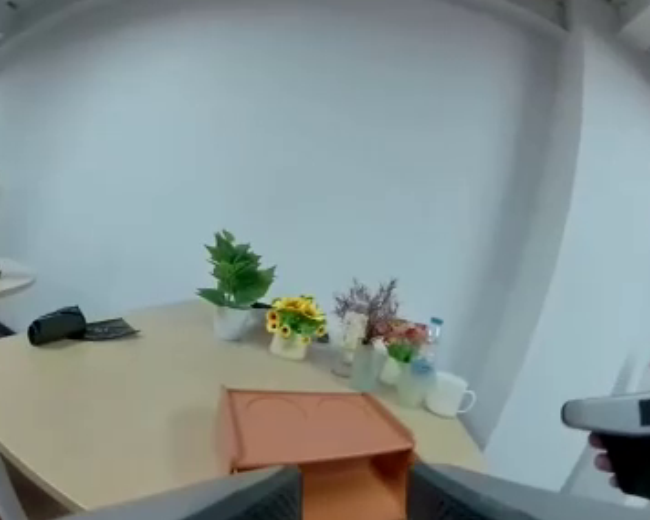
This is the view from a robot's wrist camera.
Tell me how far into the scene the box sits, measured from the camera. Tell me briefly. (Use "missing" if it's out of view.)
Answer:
Close to 26.1 cm.
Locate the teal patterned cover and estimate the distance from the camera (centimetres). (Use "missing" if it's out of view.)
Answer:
missing
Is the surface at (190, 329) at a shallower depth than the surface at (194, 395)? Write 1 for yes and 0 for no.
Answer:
0
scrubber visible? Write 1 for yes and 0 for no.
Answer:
0
